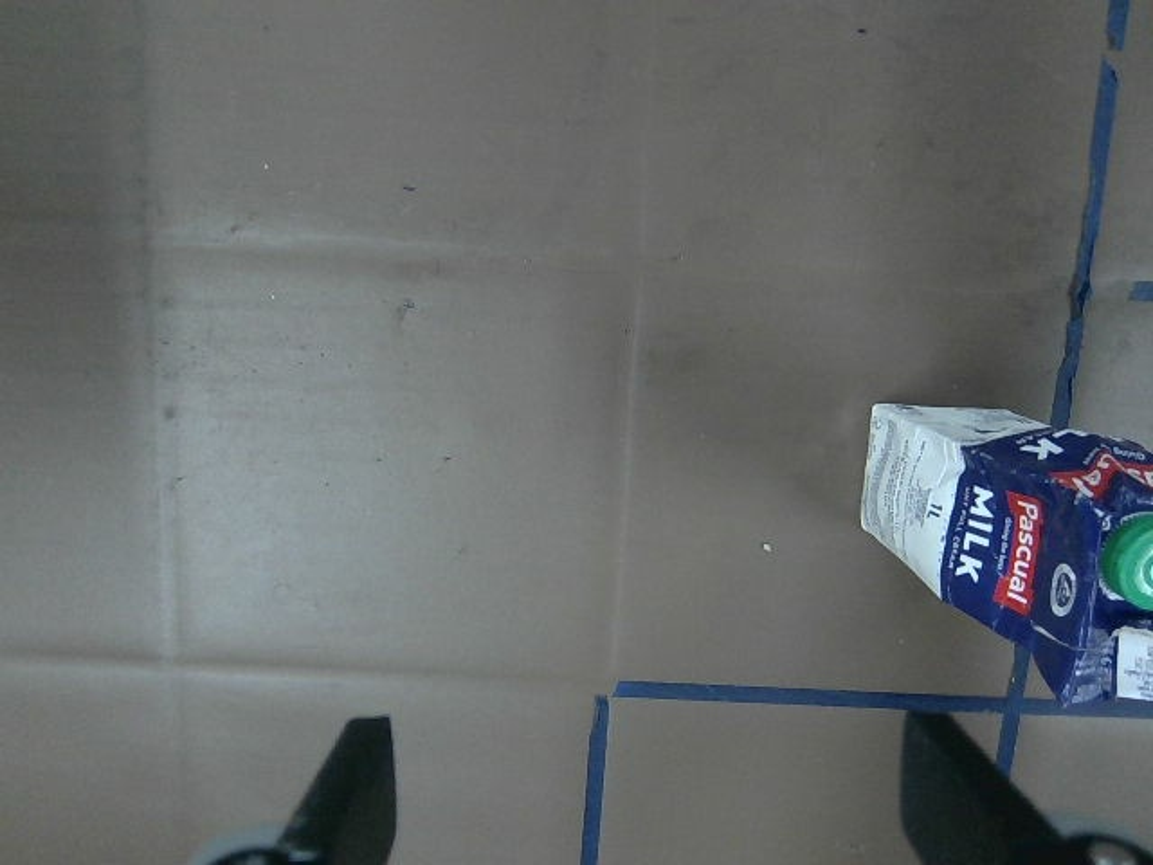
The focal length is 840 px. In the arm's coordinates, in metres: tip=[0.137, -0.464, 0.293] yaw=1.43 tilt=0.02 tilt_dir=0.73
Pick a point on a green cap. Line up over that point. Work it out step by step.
Green cap: pixel (1126, 557)
Spot straight below the gripper: (600, 480)
Gap right in the picture ≈ 0.164 m
Gap up in the picture ≈ 0.002 m
Picture right, in the arm's axes = (cos(yaw), sin(yaw)) = (cos(1.43), sin(1.43)) = (0.140, 0.990)
Picture up, in the arm's axes = (-sin(yaw), cos(yaw)) = (-0.990, 0.140)
Move = gap right * picture right + gap up * picture up = 0.164 * (0.140, 0.990) + 0.002 * (-0.990, 0.140) = (0.021, 0.163) m
Goal = tip + move = (0.137, -0.464) + (0.021, 0.163) = (0.158, -0.301) m
Distance to move = sqrt(0.021^2 + 0.163^2) = 0.164 m
Lined up before the move (within 0.02 m)? 0.164 >= 0.02, so no
